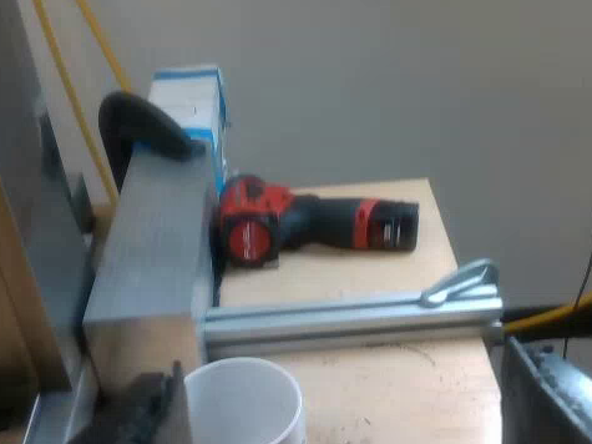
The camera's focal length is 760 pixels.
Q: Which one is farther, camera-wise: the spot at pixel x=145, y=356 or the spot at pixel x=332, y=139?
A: spot at pixel x=332, y=139
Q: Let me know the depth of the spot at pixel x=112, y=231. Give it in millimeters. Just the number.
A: 655
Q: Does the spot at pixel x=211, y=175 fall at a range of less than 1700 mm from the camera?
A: yes
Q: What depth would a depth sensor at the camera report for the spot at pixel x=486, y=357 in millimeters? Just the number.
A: 601
